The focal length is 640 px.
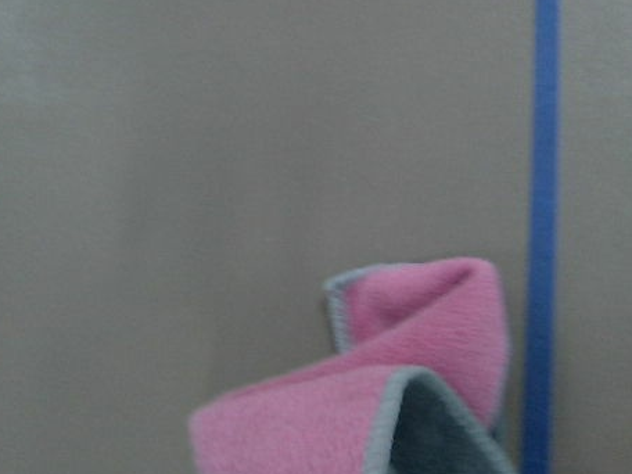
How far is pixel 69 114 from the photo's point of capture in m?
0.304

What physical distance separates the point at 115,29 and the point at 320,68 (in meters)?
0.107

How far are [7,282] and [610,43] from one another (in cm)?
27.9

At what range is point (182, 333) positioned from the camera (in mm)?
265

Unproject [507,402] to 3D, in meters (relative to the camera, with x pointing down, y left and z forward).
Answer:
(0.061, -0.070, 0.235)

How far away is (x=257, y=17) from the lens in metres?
0.301

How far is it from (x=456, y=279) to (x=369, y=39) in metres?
0.117

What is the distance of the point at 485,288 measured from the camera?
0.769 feet

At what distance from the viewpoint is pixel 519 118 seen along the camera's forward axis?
26.4 centimetres

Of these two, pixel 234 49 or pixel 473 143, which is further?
pixel 234 49

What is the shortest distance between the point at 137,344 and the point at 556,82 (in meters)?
0.205

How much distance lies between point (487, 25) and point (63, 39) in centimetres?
20.4

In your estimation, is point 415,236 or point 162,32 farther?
point 162,32

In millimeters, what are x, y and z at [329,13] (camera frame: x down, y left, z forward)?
(-103, -6, 294)

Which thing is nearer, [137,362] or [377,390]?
[377,390]

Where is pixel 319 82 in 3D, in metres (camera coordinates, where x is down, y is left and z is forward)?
(-0.069, -0.002, 0.285)

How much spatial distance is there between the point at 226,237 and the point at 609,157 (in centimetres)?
15.8

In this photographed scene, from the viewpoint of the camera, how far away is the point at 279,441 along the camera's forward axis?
0.622 ft

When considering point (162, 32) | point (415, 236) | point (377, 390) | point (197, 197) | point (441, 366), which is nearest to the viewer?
point (377, 390)

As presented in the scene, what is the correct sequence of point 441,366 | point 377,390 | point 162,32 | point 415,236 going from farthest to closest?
point 162,32 → point 415,236 → point 441,366 → point 377,390

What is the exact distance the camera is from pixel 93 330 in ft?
0.891

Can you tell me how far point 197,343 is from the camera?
0.860 ft

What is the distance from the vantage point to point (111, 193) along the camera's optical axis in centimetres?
28.9
